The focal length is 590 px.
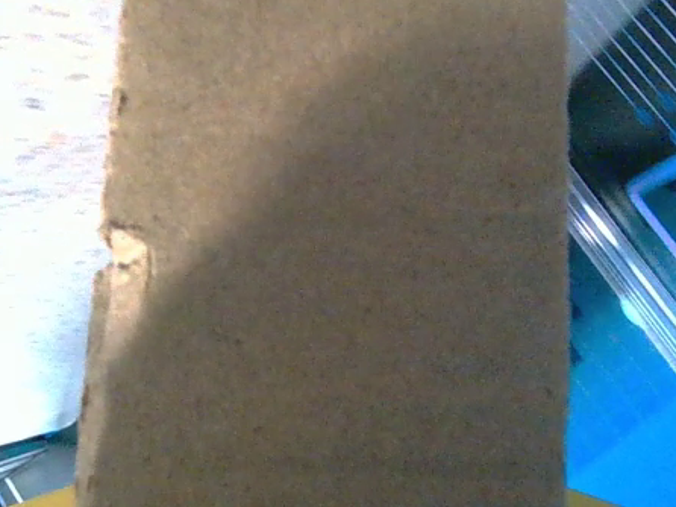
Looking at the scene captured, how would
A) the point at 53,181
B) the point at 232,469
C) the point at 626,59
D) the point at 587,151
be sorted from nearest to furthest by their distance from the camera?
the point at 232,469 → the point at 53,181 → the point at 626,59 → the point at 587,151

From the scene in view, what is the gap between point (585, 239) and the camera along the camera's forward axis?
0.797m

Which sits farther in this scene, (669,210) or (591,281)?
(591,281)

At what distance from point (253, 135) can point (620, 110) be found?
2.332 feet

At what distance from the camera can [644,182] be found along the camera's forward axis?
700 millimetres

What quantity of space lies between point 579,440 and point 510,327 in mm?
805

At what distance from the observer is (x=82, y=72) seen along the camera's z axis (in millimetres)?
141

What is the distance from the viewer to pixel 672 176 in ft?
2.164

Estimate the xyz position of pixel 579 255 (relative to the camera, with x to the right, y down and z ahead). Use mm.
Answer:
(322, 3, 804)

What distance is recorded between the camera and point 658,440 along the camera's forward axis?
0.769 m

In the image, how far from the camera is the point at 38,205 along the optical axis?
0.599ft

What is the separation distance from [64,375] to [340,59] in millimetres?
425

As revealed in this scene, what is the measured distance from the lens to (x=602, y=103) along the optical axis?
687 mm

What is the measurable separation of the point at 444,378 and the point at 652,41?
0.644 m

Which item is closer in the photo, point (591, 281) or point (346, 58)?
point (346, 58)

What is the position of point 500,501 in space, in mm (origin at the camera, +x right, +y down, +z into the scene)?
(14, 21, 49)

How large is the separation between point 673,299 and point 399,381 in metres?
0.836

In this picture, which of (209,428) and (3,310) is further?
(3,310)

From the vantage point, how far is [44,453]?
694mm

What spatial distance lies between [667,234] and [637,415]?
0.238 m

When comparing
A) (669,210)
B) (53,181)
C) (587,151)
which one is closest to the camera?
(53,181)

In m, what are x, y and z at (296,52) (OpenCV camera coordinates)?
(-0.004, -0.017, 0.051)

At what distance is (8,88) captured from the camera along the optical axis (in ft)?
0.425
